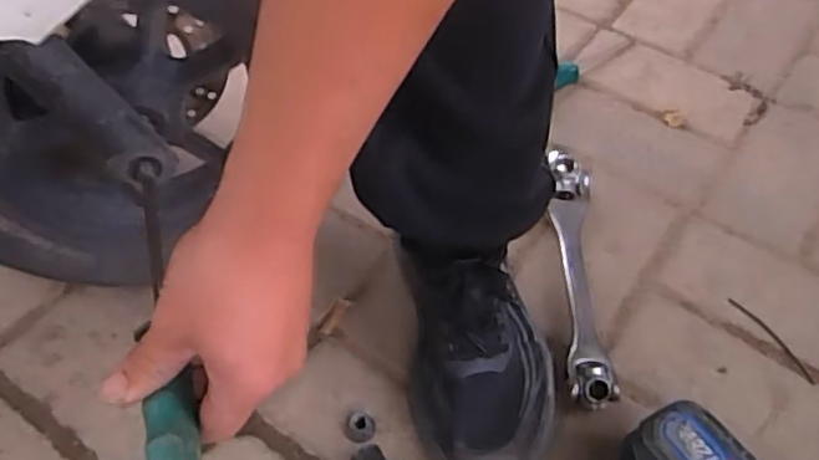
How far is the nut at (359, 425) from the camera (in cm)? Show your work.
Edge pixels: (359, 410), (359, 443)
Actual size parallel to the image plane ≈ 2.5 cm
Size in pixels = 443 − 410 = 33 px
Focal length ≈ 750 px
Distance = focal length × actual size / size in pixels = 750 × 2.5 / 33 = 56.8 cm
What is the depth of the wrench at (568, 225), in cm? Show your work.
Edge pixels: (559, 148), (597, 409)
Actual size parallel to the image plane ≈ 22.6 cm
Size in pixels = √((597 − 559)² + (409 − 148)²) = 264 px
Distance = focal length × actual size / size in pixels = 750 × 22.6 / 264 = 64.2 cm
